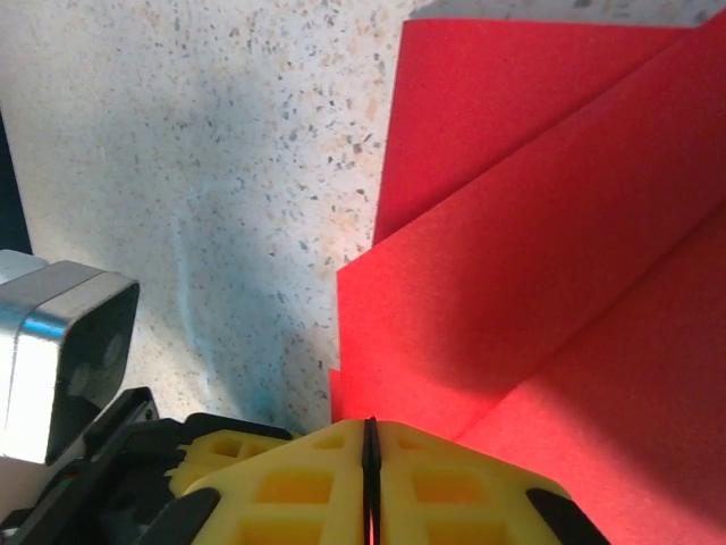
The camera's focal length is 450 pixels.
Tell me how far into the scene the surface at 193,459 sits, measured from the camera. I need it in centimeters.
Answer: Roughly 14.4 cm.
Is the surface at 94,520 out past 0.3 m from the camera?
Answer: No
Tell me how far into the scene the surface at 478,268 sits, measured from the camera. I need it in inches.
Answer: The surface at 478,268 sits about 3.8 in away.
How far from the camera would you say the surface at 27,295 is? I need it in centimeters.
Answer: Estimated at 10.6 cm.
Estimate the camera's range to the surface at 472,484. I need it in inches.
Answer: Roughly 2.6 in from the viewpoint.
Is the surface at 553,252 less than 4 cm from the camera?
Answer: No
